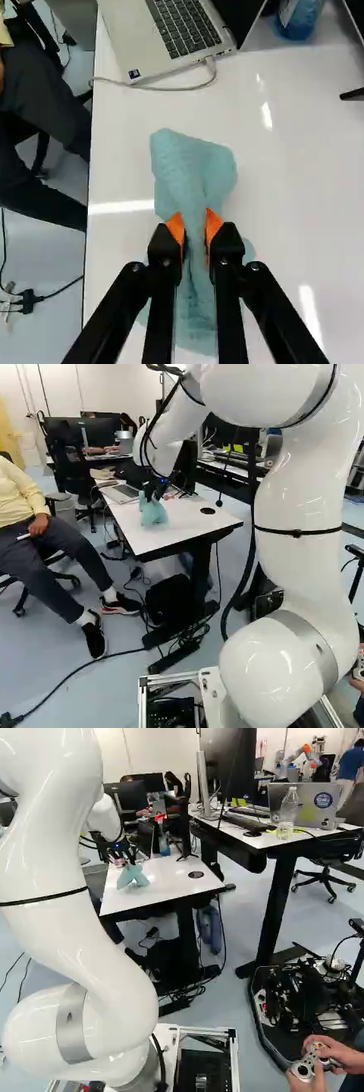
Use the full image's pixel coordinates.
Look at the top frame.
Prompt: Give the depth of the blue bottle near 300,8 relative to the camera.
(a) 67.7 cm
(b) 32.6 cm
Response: b

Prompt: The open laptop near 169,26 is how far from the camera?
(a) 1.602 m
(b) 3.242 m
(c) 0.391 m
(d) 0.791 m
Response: c

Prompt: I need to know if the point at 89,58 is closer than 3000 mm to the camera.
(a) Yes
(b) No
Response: a

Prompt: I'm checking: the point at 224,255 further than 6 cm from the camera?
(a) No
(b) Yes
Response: b

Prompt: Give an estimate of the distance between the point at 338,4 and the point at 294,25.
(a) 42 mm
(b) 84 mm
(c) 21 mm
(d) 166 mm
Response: d

